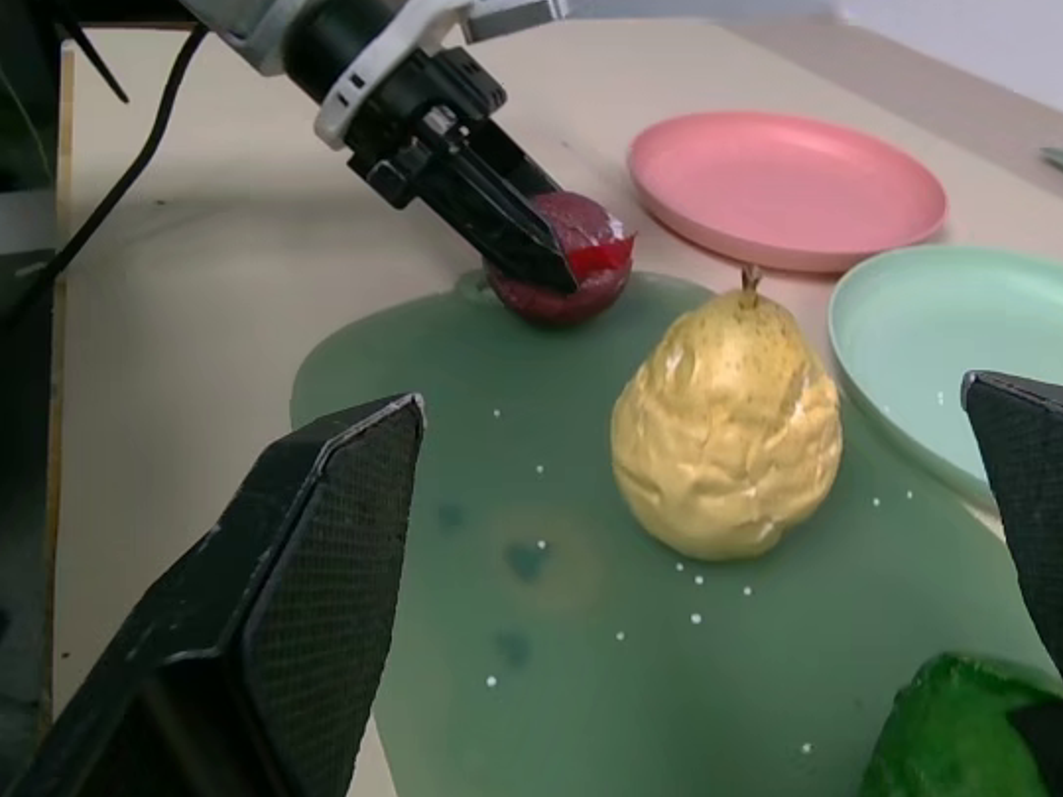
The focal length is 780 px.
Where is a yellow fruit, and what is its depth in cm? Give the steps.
Position in the image: (727, 431)
Opposite edges: (627, 501), (823, 366)
Apparent size = sqrt((823 - 627)^2 + (501 - 366)^2) = 238 px
Real size ≈ 7.0 cm
Depth = focal length * real size / apparent size = 780 * 7.0 / 238 = 22.9 cm
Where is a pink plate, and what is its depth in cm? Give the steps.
Position in the image: (778, 191)
Opposite edges: (630, 172), (946, 214)
Apparent size = sqrt((946 - 630)^2 + (214 - 172)^2) = 319 px
Real size ≈ 18.7 cm
Depth = focal length * real size / apparent size = 780 * 18.7 / 319 = 45.7 cm
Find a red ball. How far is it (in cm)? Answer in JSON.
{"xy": [595, 241], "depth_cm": 32.3}
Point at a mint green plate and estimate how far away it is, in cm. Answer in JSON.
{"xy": [924, 317], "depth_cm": 38.6}
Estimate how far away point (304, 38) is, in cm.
29.2
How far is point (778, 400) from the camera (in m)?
0.21
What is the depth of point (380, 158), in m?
0.30
